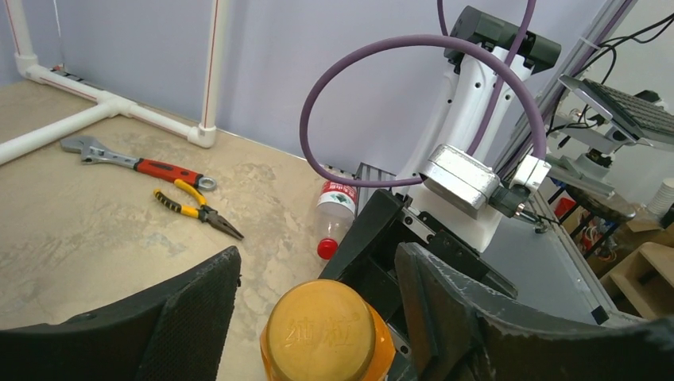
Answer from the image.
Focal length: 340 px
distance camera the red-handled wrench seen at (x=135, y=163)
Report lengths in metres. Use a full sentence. From the viewpoint of this photo, the red-handled wrench seen at (x=135, y=163) is 0.582m away.
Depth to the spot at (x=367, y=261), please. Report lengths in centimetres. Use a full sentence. The depth of the spot at (x=367, y=261) is 23.4cm.
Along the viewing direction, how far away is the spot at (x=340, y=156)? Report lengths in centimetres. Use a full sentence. The z-distance from the camera to the spot at (x=340, y=156) is 84.3cm.
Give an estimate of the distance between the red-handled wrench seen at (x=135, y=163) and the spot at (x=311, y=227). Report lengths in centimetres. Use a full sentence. The distance of the red-handled wrench seen at (x=135, y=163) from the spot at (x=311, y=227) is about 32.2cm.
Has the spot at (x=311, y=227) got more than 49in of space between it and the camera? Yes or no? no
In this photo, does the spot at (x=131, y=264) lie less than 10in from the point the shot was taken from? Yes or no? no
